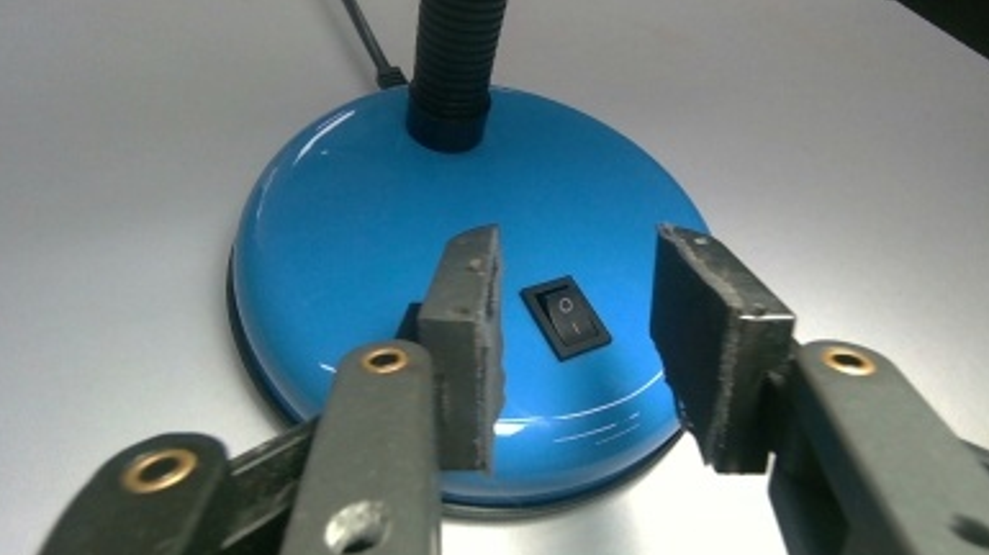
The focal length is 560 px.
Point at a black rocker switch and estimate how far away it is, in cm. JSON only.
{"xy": [556, 304], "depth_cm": 13.7}
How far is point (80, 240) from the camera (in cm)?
15.1
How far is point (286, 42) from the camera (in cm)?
22.4
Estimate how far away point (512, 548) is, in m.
0.13
